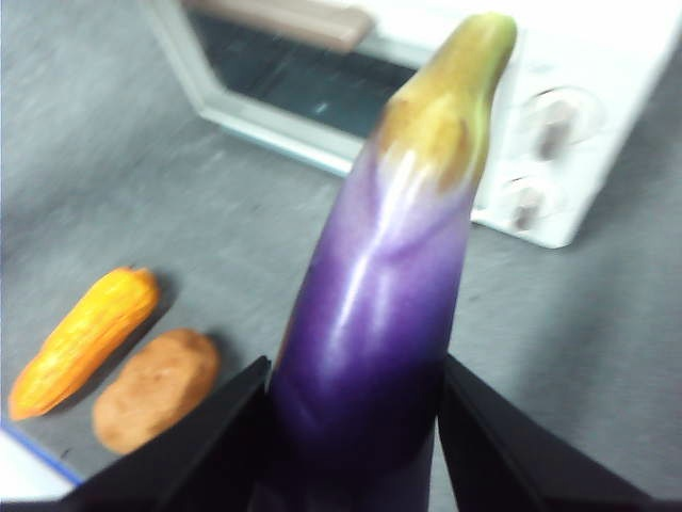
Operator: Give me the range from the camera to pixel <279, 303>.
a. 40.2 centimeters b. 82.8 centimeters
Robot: a.
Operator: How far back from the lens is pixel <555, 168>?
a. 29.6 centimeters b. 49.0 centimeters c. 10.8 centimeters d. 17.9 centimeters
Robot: a.
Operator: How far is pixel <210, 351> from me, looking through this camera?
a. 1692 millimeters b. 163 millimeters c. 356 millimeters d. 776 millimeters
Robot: c.
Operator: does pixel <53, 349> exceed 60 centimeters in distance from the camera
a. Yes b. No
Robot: b.
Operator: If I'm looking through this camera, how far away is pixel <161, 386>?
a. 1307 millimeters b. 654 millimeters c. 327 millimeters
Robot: c.
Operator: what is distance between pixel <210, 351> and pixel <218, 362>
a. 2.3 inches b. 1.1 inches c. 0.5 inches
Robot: b.
